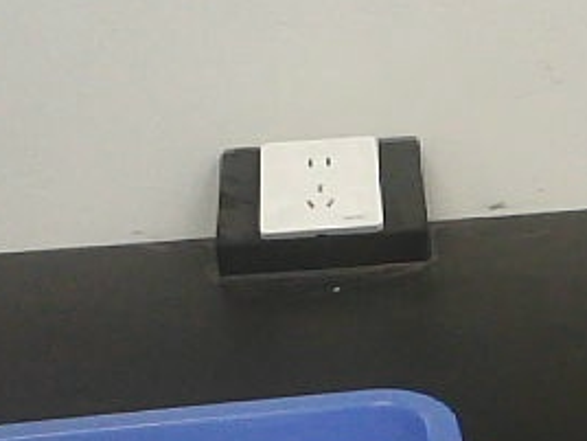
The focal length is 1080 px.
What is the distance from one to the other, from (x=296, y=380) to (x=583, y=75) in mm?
347

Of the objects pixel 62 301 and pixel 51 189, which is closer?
pixel 62 301

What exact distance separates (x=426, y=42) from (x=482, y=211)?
0.136m

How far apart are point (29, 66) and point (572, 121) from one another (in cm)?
39.6

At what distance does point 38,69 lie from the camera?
811mm

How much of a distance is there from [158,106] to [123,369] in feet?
0.826

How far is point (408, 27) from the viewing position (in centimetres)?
78.3

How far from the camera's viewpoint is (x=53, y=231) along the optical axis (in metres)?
0.846

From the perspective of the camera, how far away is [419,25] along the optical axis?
2.565 feet

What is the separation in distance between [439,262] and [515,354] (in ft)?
0.525

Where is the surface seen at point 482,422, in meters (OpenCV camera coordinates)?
(0.092, 0.099, 0.522)

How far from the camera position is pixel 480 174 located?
81.2 cm

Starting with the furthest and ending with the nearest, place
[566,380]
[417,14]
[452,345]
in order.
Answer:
[417,14] > [452,345] > [566,380]

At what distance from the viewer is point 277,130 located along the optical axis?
0.812m

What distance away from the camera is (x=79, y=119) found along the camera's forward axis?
82.0 cm

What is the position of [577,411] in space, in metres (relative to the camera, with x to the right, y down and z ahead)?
(0.139, 0.094, 0.518)

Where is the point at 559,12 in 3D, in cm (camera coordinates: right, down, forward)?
(19.1, -15.1, 77.1)

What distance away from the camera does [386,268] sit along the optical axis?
734mm

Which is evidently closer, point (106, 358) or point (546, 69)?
point (106, 358)

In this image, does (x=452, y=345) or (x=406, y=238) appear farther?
(x=406, y=238)

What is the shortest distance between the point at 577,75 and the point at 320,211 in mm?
217

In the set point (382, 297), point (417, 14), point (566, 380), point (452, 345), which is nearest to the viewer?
point (566, 380)

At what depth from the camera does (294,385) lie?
0.583 m
